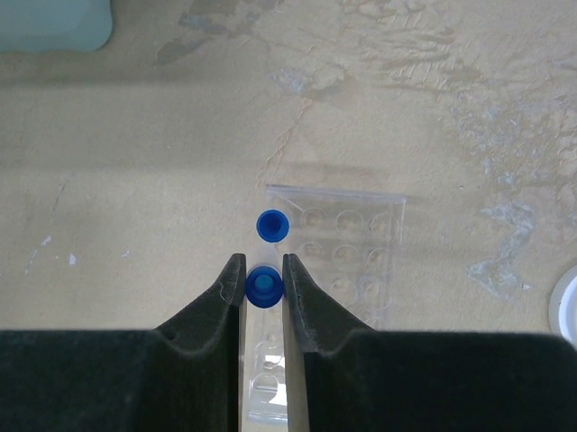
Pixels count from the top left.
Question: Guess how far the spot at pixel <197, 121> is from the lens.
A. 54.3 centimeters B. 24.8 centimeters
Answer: B

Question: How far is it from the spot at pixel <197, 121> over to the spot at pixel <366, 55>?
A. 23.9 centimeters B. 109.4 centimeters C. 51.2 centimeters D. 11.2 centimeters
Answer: D

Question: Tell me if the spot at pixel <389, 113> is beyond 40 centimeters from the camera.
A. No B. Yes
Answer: A

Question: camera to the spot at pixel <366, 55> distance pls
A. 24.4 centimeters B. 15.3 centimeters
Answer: A

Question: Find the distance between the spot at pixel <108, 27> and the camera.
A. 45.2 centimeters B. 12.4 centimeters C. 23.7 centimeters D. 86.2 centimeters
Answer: C

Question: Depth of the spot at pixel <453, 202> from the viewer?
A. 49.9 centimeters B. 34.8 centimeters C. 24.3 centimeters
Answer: C

